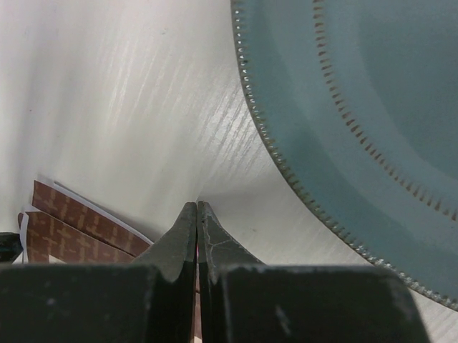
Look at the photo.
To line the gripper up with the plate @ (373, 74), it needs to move 6.2 cm right.
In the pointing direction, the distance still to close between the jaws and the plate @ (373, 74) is 1.2 cm.
